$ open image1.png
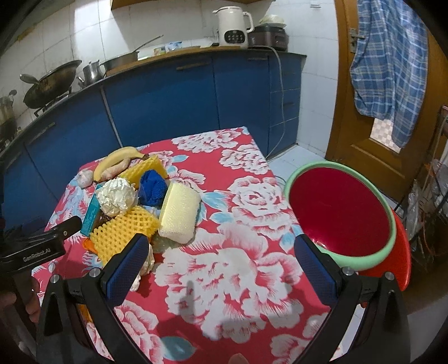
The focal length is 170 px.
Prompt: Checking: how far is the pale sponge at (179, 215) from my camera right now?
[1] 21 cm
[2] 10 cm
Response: 1

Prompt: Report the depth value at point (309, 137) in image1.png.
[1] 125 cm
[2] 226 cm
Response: 1

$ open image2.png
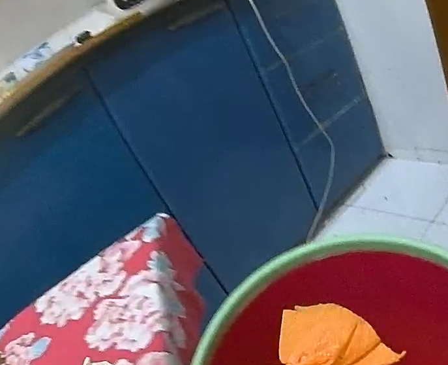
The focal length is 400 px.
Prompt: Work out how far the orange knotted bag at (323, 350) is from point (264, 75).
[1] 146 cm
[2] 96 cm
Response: 2

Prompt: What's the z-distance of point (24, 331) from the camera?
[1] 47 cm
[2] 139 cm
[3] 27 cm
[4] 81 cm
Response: 1

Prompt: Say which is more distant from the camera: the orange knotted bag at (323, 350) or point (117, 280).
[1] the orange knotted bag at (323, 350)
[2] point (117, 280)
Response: 2

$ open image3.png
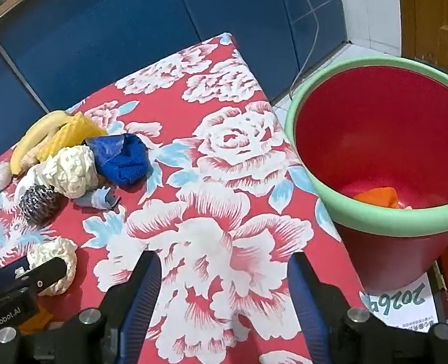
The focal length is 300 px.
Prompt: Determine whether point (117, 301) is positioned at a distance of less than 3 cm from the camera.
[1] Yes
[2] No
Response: 2

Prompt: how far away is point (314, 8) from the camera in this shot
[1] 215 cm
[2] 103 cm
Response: 2

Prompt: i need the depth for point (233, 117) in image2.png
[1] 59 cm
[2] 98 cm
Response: 2

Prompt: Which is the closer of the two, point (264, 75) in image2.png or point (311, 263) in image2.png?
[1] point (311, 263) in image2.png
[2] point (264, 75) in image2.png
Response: 1

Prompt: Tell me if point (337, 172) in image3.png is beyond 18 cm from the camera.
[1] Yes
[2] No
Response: 1

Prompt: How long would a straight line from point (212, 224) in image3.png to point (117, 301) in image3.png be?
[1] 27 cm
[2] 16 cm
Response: 2

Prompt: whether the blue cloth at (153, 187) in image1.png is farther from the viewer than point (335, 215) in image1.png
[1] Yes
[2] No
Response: 2

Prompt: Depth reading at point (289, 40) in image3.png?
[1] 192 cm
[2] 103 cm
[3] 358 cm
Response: 2

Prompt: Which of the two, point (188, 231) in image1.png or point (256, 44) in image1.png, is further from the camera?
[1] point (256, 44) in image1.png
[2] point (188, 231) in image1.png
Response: 1

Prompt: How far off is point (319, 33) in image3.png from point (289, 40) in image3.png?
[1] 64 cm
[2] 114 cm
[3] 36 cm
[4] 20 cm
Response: 4

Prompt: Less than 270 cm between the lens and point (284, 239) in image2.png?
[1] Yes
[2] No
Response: 1

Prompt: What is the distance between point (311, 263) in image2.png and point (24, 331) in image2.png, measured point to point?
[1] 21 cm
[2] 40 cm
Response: 2

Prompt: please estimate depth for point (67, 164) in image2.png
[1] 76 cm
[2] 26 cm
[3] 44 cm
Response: 1

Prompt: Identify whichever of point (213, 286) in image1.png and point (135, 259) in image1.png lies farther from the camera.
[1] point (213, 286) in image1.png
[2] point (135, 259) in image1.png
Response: 1

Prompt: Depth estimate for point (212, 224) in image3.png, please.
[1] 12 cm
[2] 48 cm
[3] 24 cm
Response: 3

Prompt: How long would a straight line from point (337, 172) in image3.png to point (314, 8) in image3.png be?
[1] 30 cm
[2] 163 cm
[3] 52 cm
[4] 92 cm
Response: 4

